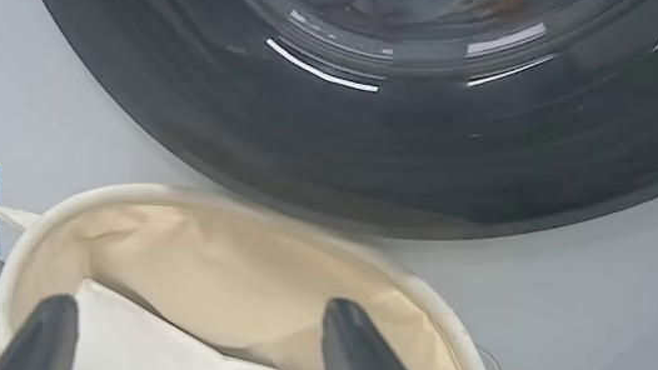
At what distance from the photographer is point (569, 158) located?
381 mm

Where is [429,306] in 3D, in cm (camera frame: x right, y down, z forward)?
(6.8, 8.4, 43.0)

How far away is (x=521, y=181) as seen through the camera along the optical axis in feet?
1.273

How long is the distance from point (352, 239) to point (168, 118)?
162 millimetres

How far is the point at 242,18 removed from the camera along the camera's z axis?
0.387 metres

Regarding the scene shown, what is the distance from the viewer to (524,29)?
15.55 inches

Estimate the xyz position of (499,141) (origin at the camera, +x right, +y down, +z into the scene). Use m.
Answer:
(0.099, -0.024, 0.387)

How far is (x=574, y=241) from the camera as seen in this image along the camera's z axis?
17.57 inches

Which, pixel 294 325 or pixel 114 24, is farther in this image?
pixel 294 325

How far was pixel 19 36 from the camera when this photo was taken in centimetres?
40.5

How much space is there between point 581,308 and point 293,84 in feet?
0.899

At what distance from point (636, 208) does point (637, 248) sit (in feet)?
0.114

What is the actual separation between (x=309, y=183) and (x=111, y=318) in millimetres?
180

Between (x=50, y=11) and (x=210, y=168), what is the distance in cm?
13.7

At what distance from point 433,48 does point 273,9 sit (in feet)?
0.342

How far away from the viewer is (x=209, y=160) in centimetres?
39.6

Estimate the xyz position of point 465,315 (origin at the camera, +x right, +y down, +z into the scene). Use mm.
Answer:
(107, 104, 500)

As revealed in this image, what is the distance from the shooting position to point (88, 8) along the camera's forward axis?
0.353 meters

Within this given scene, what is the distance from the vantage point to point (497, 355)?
1.706 ft
